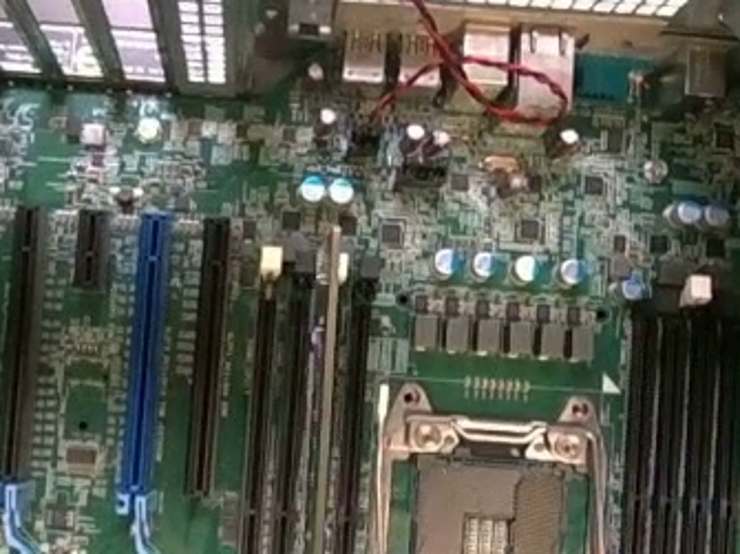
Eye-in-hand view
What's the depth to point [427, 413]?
288 millimeters.
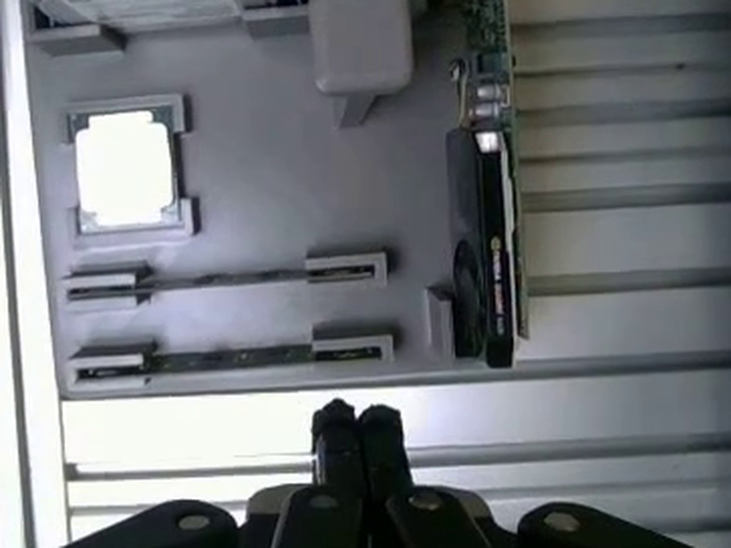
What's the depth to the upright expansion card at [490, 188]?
292 millimeters.
